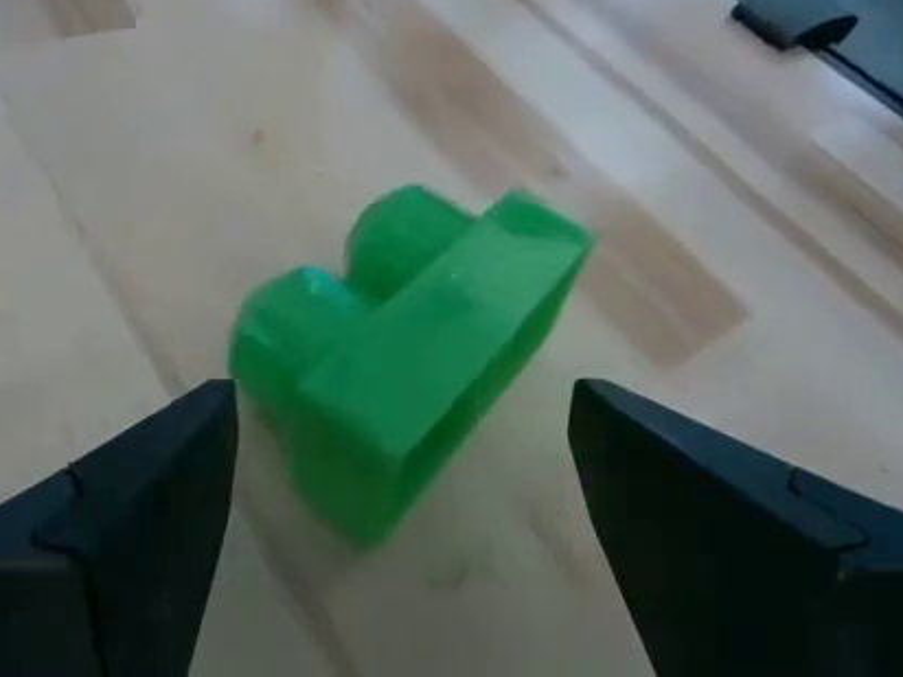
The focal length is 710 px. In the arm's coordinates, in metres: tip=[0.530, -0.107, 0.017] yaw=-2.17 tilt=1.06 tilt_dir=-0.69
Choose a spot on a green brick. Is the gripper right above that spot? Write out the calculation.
Green brick: at (399, 362)
Going straight down, the gripper lands at: (416, 413)
Offset right in the picture ≈ -0.004 m
Offset up in the picture ≈ 0.004 m
Picture right, in the arm's axes = (cos(yaw), sin(yaw)) = (cos(-2.17), sin(-2.17)) = (-0.564, -0.826)
Picture up, in the arm's axes = (-sin(yaw), cos(yaw)) = (0.826, -0.564)
Move = offset right · picture right + offset up · picture up = -0.004 · (-0.564, -0.826) + 0.004 · (0.826, -0.564) = (0.006, 0.001) m
New position = tip + move = (0.530, -0.107) + (0.006, 0.001) = (0.536, -0.106) m
Length of the move = √(0.006² + 0.001²) = 0.006 m
Lined up (within 0.02 m)? 0.006 < 0.02, so yes
